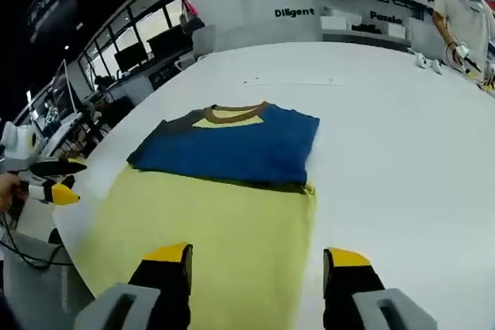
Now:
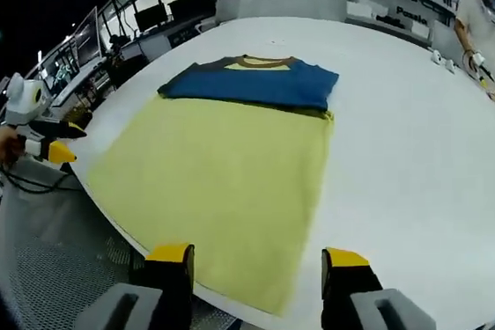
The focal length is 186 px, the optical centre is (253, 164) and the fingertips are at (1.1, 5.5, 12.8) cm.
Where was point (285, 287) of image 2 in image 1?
out of view
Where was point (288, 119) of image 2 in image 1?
[262, 201]
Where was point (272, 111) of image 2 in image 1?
[246, 189]
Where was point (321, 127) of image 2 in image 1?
[300, 207]
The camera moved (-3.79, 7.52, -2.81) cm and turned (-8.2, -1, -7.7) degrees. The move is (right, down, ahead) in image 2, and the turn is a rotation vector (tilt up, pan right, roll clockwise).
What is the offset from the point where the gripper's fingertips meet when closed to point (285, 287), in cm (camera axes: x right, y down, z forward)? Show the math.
Match in image 1: out of view, so can't triangulate
Depth by eye ≈ 12.8 cm
Right of the camera ≈ 2.6 cm
Down from the camera ≈ 10.3 cm
From the fingertips = (right, down, depth) − fingertips = (2.6, 10.3, 12.8) − (1.1, 5.5, 12.8) = (1.5, 4.8, 0.0) cm
Between the fingers? no
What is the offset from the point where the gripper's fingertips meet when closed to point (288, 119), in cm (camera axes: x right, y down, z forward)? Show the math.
Match in image 1: (262, 201)
Lens distortion: small
Corrected for the turn = (262, 201) rotated by (8.2, 1, 7.7) degrees = (262, 175)
Disparity in y = 175 − 119 = 56 px
Pixels from centre = 175 − 164 = 11 px
Depth = (focal length × move down − pixels from centre × move ahead) ÷ disparity = (186 × 7.52 − 11 × (-2.81)) ÷ 56 = (1398.72 − (-30.91)) ÷ 56 = 1429.63 ÷ 56 = 25.5 cm
Right of the camera ≈ 4.9 cm
Down from the camera ≈ -6.4 cm
From the fingertips = (right, down, depth) − fingertips = (4.9, -6.4, 25.5) − (1.1, 5.5, 12.8) = (3.8, -11.9, 12.7) cm
Between the fingers? no
